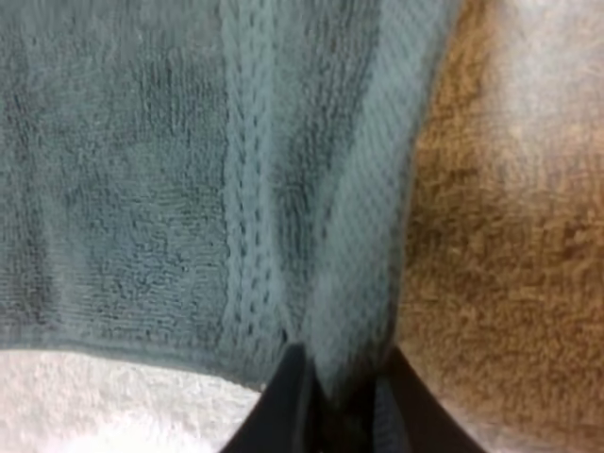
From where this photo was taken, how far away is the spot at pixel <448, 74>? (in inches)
Around 5.0 in.

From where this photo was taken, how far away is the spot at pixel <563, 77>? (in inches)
Around 4.7 in.

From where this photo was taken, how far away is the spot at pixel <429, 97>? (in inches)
Around 5.0 in.

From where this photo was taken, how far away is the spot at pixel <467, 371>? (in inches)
Around 5.1 in.

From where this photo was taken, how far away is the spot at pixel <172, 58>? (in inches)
Around 5.8 in.

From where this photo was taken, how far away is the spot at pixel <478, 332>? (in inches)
Around 5.1 in.

